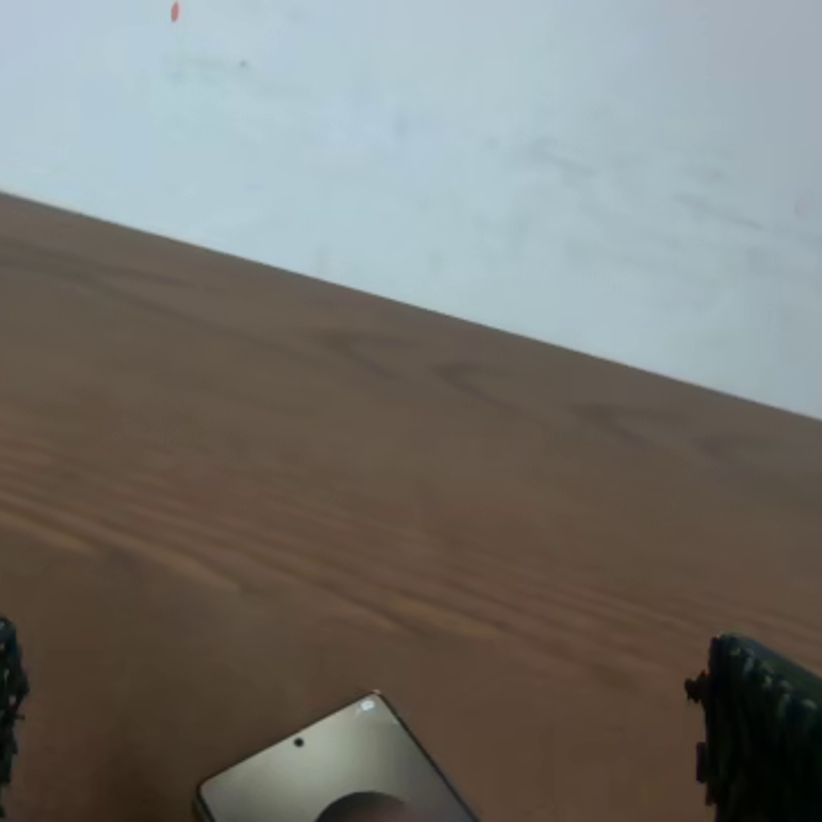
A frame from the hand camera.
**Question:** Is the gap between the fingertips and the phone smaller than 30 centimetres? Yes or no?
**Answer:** Yes

